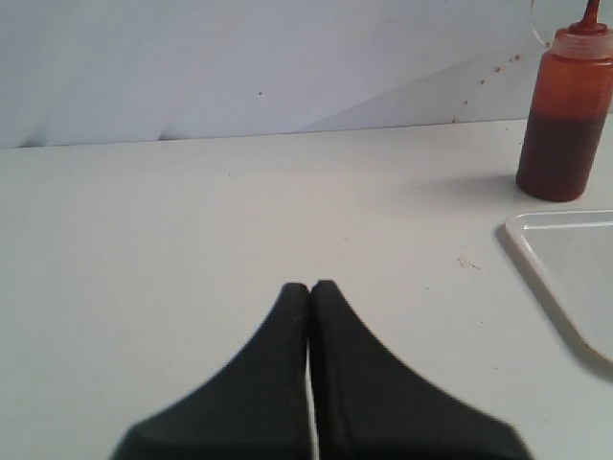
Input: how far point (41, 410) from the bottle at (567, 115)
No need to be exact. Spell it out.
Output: fifty-one centimetres
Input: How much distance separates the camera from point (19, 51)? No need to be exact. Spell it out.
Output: fifty-nine centimetres
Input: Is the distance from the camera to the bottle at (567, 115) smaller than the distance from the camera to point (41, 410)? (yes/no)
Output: no
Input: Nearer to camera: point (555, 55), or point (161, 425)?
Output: point (161, 425)
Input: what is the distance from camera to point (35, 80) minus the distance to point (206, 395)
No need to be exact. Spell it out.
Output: fifty-four centimetres
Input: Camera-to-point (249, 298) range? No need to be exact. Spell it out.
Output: thirty-nine centimetres
